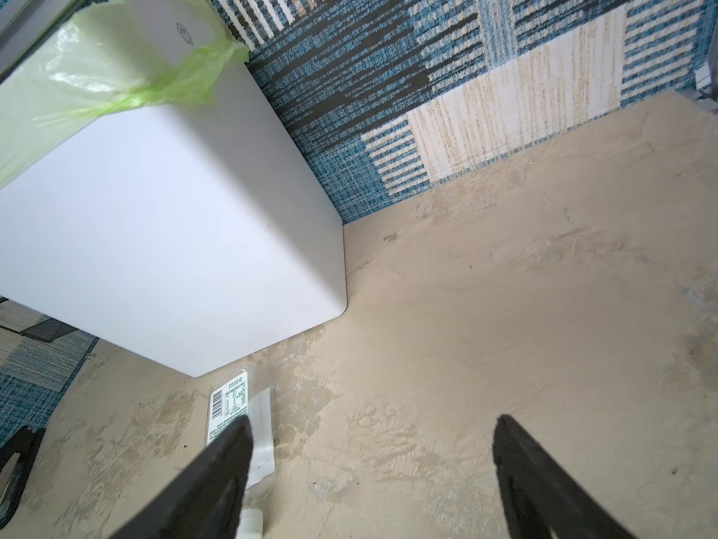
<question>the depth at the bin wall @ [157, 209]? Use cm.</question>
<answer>The bin wall @ [157, 209] sits about 25.5 centimetres away.</answer>
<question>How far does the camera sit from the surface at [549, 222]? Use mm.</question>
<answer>I'd estimate 320 millimetres.</answer>
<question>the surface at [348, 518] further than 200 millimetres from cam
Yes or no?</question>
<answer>Yes</answer>
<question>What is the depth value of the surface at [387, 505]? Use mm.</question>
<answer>The surface at [387, 505] sits about 247 millimetres away.</answer>
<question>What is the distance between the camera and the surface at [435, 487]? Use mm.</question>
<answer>Roughly 238 millimetres from the viewpoint.</answer>
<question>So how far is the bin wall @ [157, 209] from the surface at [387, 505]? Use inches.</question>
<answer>Approximately 11.5 inches.</answer>
